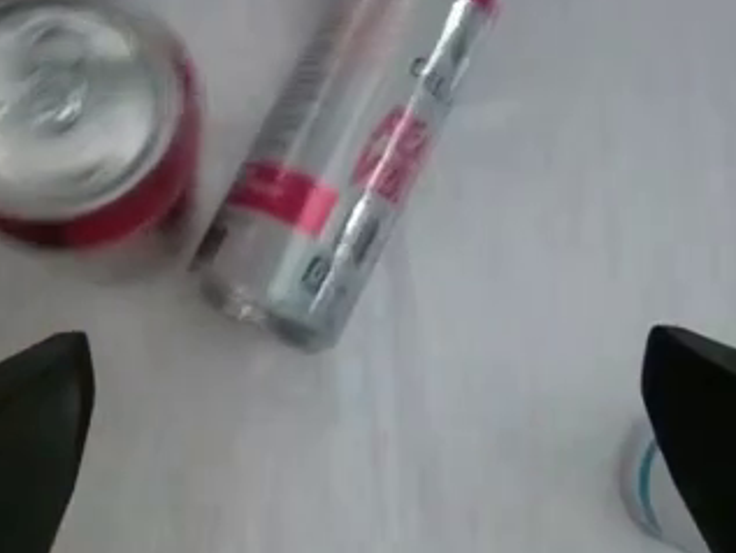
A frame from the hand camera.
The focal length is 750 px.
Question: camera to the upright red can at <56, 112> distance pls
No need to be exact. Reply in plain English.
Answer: Measured from the camera, the upright red can at <56, 112> is 0.16 meters away.

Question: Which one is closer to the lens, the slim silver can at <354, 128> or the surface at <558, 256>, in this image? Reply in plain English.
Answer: Measured from the camera, the closer of the slim silver can at <354, 128> and the surface at <558, 256> is the slim silver can at <354, 128>.

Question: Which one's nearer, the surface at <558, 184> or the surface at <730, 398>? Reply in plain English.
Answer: The nearer to the camera, of the surface at <558, 184> and the surface at <730, 398>, is the surface at <730, 398>.

